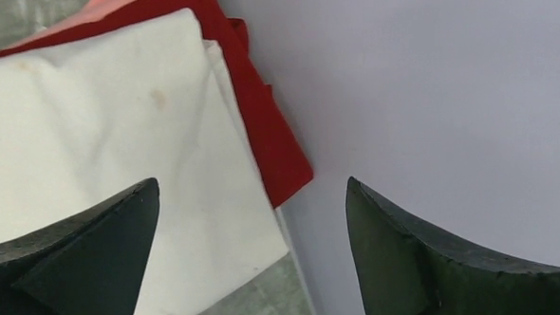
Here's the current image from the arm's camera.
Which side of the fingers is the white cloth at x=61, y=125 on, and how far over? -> 13.3cm to the left.
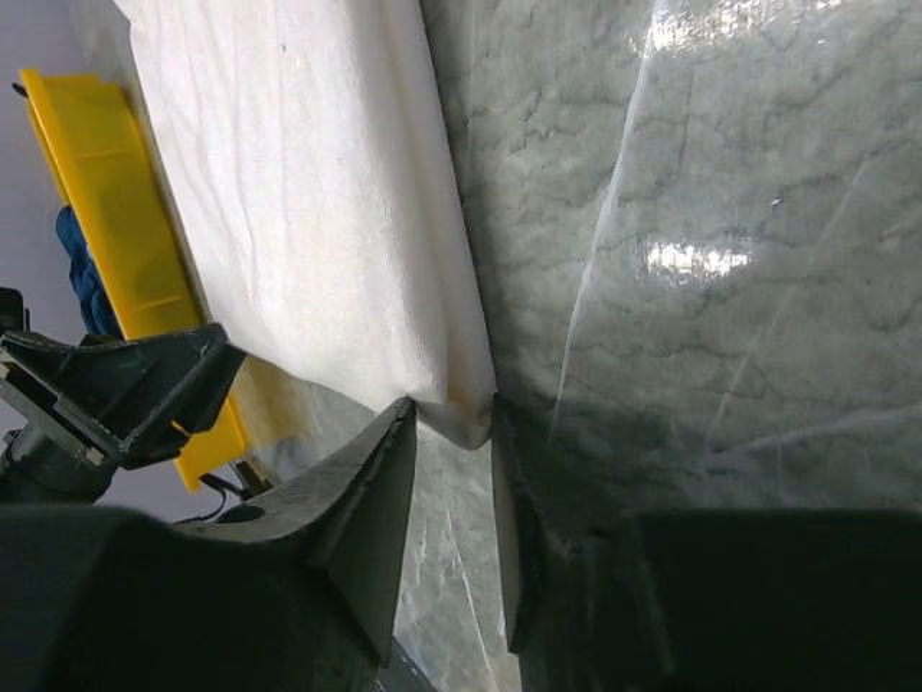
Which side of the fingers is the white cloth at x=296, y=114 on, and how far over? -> 4.3cm to the left.
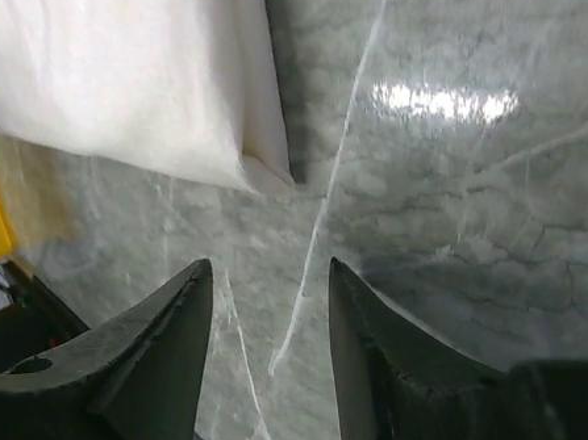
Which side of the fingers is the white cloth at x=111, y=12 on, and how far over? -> 4.8cm to the left.
